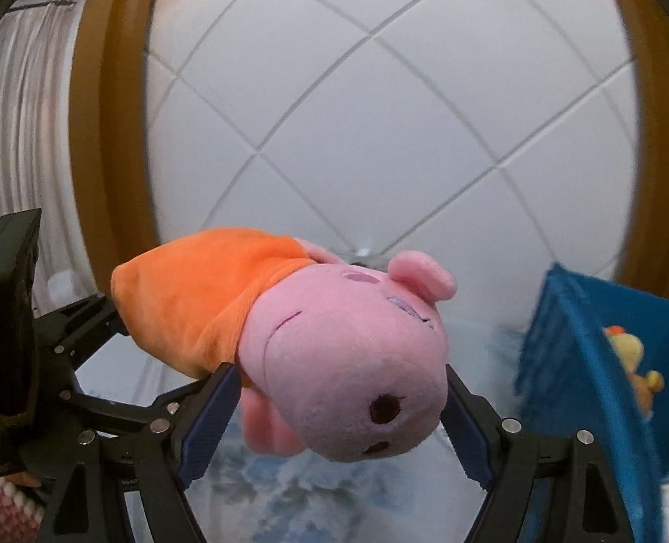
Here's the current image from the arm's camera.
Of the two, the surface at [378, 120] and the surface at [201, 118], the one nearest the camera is the surface at [378, 120].
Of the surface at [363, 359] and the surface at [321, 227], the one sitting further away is the surface at [321, 227].
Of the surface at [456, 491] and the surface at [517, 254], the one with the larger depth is the surface at [517, 254].
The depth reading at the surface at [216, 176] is 29.3 inches.
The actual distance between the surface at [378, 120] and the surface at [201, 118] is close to 19.8 inches.
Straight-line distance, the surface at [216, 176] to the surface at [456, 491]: 36.1 inches.
